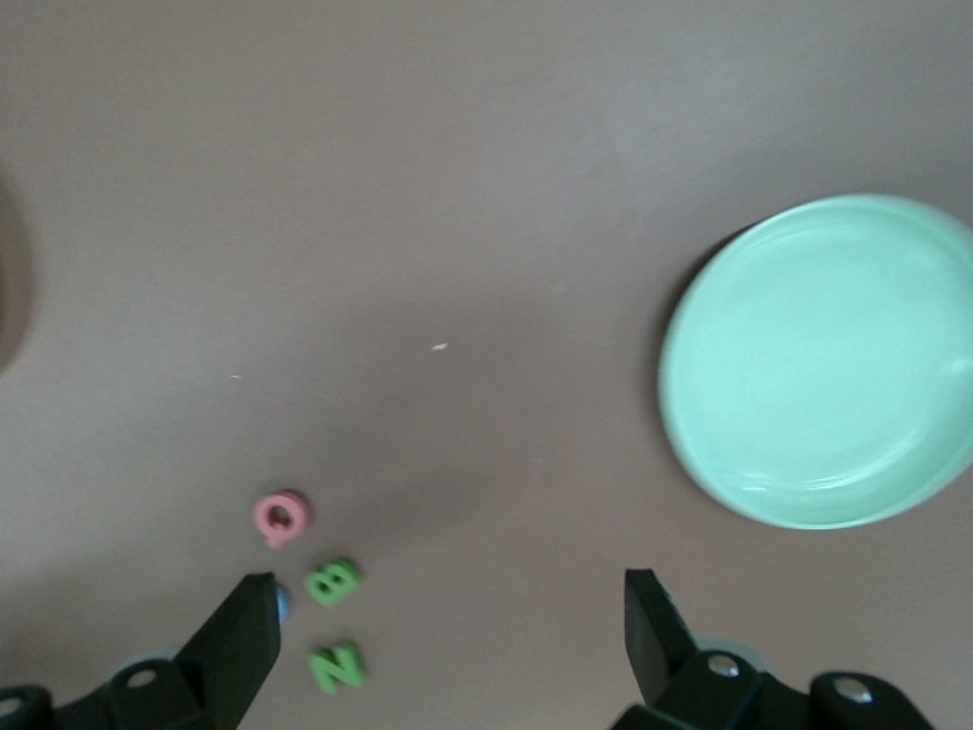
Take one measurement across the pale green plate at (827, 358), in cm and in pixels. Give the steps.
Real size ≈ 19.9 cm
Opposite edges: (815, 201), (815, 528)
Size in pixels = 528 - 201 = 327 px
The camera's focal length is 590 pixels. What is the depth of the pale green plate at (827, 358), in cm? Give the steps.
Distance = focal length × real size / size in pixels = 590 × 19.9 / 327 = 35.9 cm
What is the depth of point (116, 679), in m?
0.103
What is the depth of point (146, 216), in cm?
36.0
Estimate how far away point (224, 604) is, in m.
0.129
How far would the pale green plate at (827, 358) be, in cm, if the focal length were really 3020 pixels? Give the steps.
Distance = focal length × real size / size in pixels = 3020 × 19.9 / 327 = 183.8 cm
